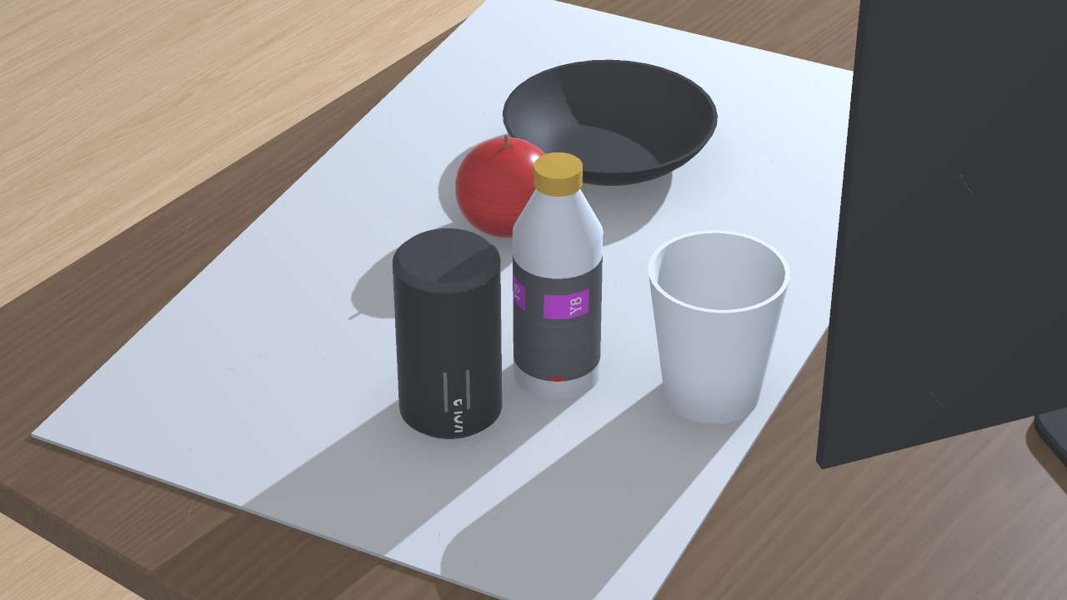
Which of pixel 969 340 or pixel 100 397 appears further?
pixel 100 397

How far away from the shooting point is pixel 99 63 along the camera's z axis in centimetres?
313.7

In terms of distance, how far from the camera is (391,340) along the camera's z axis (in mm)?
1502

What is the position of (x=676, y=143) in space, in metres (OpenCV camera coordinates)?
(0.107, -0.117, 1.683)

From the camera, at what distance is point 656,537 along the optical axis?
4.413 feet

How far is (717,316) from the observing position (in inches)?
53.70

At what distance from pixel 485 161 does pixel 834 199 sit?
0.27 m

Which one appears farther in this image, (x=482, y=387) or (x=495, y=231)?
(x=495, y=231)

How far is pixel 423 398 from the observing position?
1399 millimetres

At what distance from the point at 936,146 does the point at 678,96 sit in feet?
1.83

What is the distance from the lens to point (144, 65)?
3133 millimetres

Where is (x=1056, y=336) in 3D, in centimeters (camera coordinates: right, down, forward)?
(29.8, 2.1, 127.9)

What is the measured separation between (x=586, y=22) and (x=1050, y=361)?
668 millimetres

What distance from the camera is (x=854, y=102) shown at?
1.13 metres

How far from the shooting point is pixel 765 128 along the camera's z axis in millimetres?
1716

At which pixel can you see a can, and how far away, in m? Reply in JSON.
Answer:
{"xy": [448, 332], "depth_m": 1.364}

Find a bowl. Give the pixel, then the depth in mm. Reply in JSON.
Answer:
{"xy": [613, 118], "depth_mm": 1718}

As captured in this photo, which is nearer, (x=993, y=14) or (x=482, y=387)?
(x=993, y=14)

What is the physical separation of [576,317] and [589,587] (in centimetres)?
18.8
